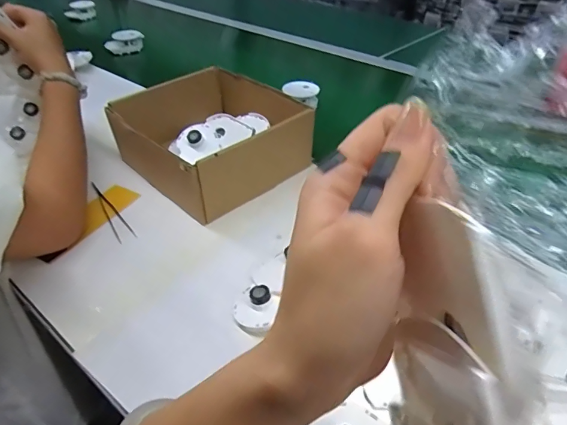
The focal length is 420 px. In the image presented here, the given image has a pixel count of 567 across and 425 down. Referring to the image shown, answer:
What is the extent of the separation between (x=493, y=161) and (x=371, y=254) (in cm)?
4.7

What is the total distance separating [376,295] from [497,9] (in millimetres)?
2427

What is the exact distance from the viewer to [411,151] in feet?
0.456

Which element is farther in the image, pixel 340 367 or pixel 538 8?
pixel 538 8

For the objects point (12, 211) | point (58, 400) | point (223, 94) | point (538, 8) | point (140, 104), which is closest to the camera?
point (12, 211)

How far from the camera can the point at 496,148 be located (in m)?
0.130

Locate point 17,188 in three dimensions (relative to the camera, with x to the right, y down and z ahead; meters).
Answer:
(-0.221, -0.020, 0.351)

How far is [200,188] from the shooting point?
48.1 centimetres

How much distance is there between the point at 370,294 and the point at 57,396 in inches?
21.53

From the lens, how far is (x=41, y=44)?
513 millimetres

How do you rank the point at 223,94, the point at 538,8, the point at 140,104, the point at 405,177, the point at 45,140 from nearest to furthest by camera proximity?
the point at 405,177
the point at 45,140
the point at 140,104
the point at 223,94
the point at 538,8

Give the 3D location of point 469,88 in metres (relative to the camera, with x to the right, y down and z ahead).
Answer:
(0.058, -0.039, 0.134)

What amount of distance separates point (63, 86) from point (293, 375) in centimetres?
52.4

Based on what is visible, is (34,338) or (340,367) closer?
(340,367)

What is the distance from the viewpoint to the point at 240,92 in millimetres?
655

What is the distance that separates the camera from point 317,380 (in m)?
0.141

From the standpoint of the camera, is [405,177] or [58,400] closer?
[405,177]

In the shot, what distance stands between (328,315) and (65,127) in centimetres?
45.9

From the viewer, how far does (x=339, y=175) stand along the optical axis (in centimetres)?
15.0

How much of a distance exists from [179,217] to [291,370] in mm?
378

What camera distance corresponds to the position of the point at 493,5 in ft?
6.936

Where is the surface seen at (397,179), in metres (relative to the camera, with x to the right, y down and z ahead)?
(0.036, -0.011, 0.135)

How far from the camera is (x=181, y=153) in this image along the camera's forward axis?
591mm
